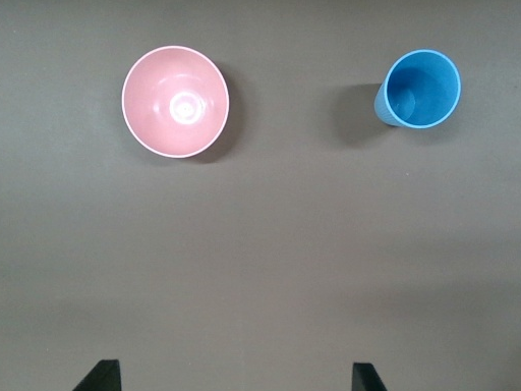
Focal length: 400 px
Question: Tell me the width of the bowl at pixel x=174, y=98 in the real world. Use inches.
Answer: The bowl at pixel x=174, y=98 is approximately 5.3 in in width.

